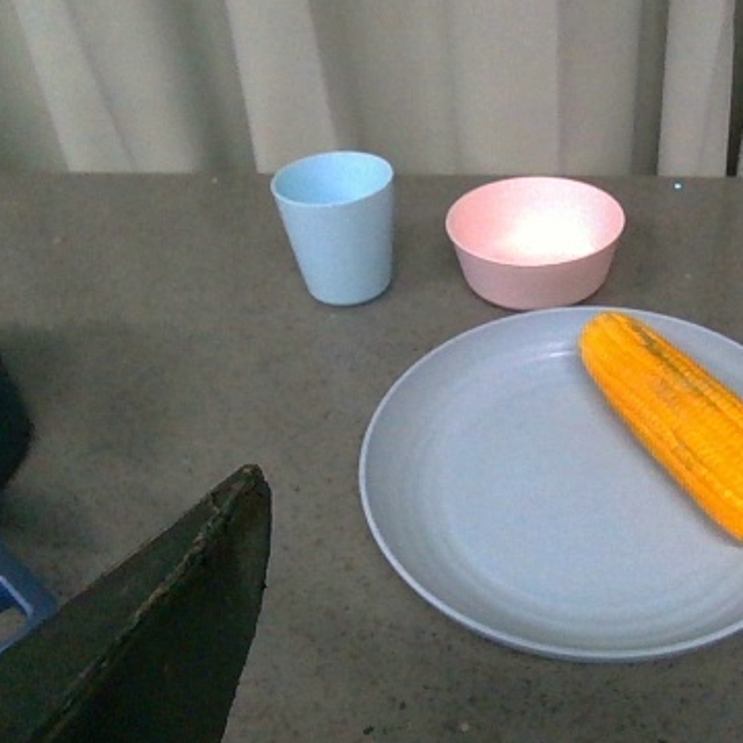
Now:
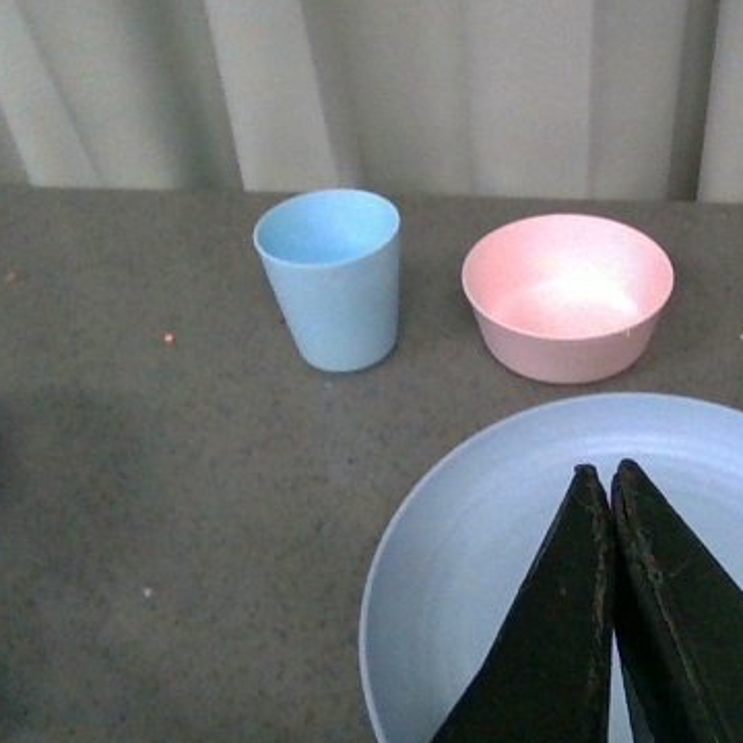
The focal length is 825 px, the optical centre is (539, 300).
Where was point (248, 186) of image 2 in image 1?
[261, 168]
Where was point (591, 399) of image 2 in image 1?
[551, 311]
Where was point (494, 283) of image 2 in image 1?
[473, 227]
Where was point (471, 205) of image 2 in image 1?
[457, 180]
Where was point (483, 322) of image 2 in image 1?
[463, 257]
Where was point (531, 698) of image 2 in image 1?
on the gripper
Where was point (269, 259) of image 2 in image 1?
[283, 200]
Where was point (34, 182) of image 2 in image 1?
[72, 168]
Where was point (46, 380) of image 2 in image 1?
[92, 316]
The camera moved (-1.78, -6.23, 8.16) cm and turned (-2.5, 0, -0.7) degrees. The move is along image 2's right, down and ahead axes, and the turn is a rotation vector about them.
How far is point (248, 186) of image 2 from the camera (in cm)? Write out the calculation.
Match in image 1: (261, 168)
Lens distortion: small
With the camera's turn undone = (261, 168) rotated by (2.5, 0, 0.7) degrees = (261, 127)
Disparity in y = 127 - 186 = -59 px
Pixels from centre = 127 - 300 = -173 px
Depth = (focal length * move down - pixels from centre * move ahead) / disparity = (825 * (-6.23) - (-173) * 8.16) / (-59) = (-5139.75 - (-1411.68)) / (-59) = -3728.07 / (-59) = 63.2 cm
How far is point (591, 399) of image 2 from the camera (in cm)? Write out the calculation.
Match in image 1: (551, 311)
Lens distortion: small
With the camera's turn undone = (551, 311) rotated by (2.5, 0, 0.7) degrees = (551, 275)
Disparity in y = 275 - 399 = -124 px
Pixels from centre = 275 - 300 = -25 px
Depth = (focal length * move down - pixels from centre * move ahead) / disparity = (825 * (-6.23) - (-25) * 8.16) / (-124) = (-5139.75 - (-204)) / (-124) = -4935.75 / (-124) = 39.8 cm
